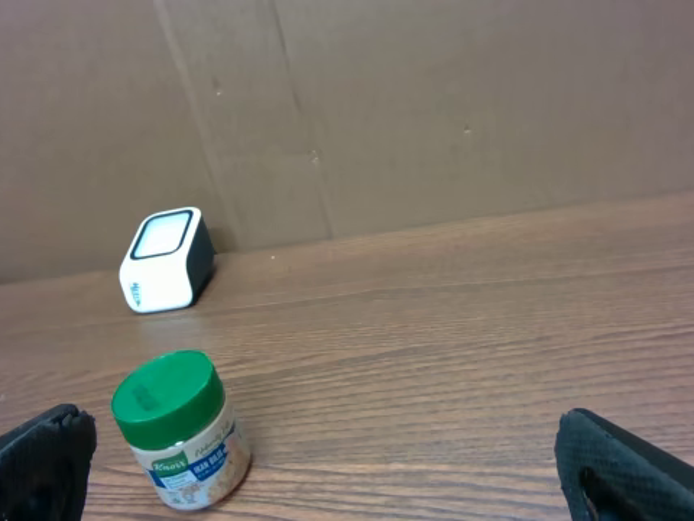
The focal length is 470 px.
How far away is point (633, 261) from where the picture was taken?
44.9 centimetres

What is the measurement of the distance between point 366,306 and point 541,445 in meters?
0.22

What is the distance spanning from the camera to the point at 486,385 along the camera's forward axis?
0.35 m

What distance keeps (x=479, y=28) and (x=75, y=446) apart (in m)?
0.55

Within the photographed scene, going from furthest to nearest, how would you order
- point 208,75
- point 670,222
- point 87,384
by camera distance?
point 208,75 > point 670,222 > point 87,384

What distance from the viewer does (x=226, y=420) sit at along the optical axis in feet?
0.95

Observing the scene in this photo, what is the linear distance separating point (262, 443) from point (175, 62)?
1.561ft

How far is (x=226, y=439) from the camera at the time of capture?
0.29 m

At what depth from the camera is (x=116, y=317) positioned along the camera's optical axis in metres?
0.58

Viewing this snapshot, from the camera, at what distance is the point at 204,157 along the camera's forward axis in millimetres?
637

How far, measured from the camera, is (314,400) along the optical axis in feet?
1.22

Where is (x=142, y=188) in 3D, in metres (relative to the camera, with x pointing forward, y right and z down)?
(0.680, -0.302, -0.105)

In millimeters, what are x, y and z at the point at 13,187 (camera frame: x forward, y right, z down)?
(727, -532, -117)

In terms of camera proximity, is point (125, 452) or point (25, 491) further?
point (125, 452)

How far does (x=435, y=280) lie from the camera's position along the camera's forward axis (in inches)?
19.61

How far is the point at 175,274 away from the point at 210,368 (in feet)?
0.91

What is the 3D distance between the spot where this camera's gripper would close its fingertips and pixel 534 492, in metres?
0.23

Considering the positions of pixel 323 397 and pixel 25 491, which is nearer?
pixel 25 491

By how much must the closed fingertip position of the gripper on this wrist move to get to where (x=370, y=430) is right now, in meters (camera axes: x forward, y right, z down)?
(0.238, 0.020, 0.086)

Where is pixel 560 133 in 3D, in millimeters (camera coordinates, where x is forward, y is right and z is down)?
(551, 248, -148)

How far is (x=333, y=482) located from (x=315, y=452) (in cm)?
3.0

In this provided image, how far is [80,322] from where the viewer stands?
0.59m

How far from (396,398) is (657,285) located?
0.819 feet

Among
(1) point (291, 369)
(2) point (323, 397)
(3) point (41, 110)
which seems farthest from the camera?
(3) point (41, 110)

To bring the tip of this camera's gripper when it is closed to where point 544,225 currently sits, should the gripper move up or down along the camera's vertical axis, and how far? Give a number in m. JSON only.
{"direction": "up", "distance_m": 0.076}

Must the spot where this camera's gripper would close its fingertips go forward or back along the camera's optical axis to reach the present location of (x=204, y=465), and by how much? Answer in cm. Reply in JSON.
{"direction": "forward", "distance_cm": 18.8}

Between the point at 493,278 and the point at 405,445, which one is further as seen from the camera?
the point at 493,278
